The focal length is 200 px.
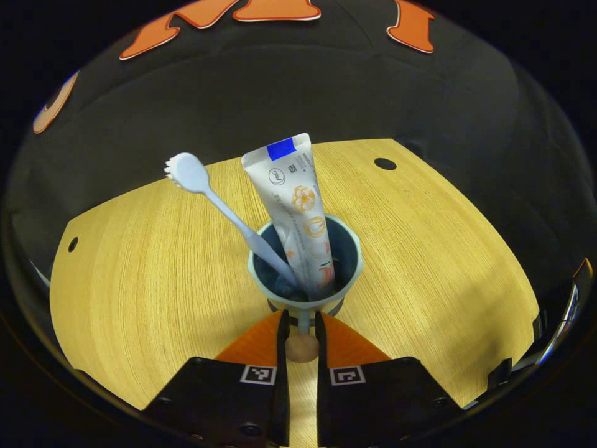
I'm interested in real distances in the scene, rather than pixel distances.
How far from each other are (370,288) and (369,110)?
0.426m

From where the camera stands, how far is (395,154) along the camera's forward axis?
1.348 feet

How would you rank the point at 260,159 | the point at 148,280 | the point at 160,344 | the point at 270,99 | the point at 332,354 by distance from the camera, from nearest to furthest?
1. the point at 332,354
2. the point at 260,159
3. the point at 160,344
4. the point at 148,280
5. the point at 270,99

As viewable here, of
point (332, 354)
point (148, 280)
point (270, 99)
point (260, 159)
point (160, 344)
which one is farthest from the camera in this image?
point (270, 99)

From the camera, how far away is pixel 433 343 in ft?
0.497

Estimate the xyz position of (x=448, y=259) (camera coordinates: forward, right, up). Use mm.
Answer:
(223, 215, -57)

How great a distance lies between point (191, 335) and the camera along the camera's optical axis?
0.166 metres

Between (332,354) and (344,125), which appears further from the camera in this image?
(344,125)

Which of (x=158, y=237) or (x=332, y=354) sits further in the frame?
(x=158, y=237)

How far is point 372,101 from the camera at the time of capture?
0.349 metres

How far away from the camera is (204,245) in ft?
0.827

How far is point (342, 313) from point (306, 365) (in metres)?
0.076

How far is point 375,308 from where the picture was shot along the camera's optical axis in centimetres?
19.1

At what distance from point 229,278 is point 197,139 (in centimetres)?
30.6

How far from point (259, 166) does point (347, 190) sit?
24.4cm

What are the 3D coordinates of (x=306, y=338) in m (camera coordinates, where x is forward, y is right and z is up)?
(0.104, 0.005, -0.080)

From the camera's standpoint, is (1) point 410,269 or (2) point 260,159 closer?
(2) point 260,159

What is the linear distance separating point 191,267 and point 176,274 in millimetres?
25

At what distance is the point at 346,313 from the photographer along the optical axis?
192 millimetres

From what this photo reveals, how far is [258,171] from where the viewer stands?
107 mm

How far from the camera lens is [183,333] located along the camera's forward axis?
0.546 feet

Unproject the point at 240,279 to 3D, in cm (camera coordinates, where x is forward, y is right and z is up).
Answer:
(21.7, -6.7, -7.3)

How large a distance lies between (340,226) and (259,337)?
107mm
